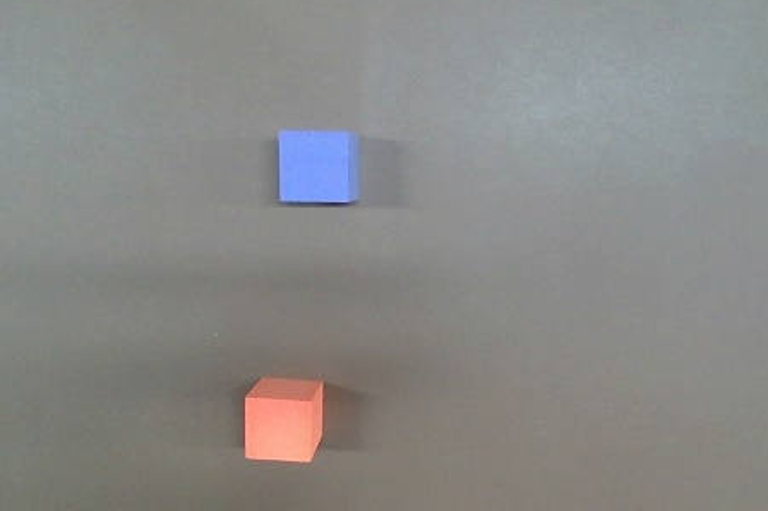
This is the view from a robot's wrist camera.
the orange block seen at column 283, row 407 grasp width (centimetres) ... 7
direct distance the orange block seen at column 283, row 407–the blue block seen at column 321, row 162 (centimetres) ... 22
